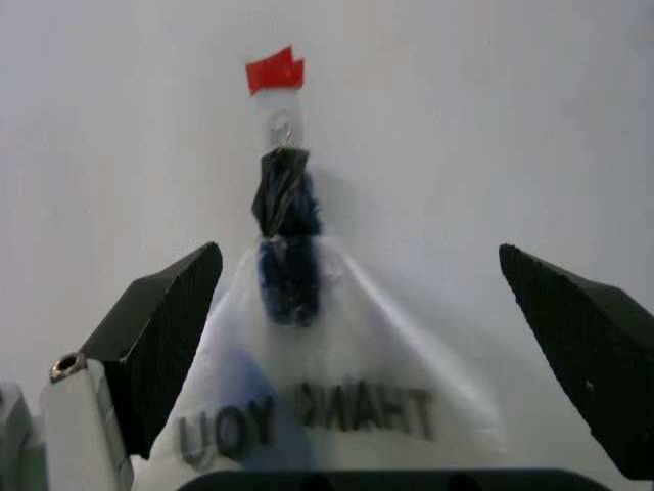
Input: Let me know how far beyond the bag near (307, 400) pixel (165, 231) sits along the viewing direction. (Unit: centimetres)
Output: 5.1 centimeters.
Input: Between pixel (202, 261) and pixel (136, 153), how much farther out is the latter (centimetres)?
Output: 26.2 centimeters.
Input: At what distance from the camera does pixel (267, 351) appear (centimetres)?
Output: 30.1 centimeters.
Input: Depth to pixel (89, 380), please. (Unit: centimetres)
Output: 6.6 centimeters.
Input: Is it the case that pixel (168, 227) is closer to the camera than pixel (543, 395)? (Y/N)
Output: N.
Input: I'm wondering how far pixel (165, 231) is from the bag near (307, 400). (Unit: centimetres)
Output: 20.4 centimeters.
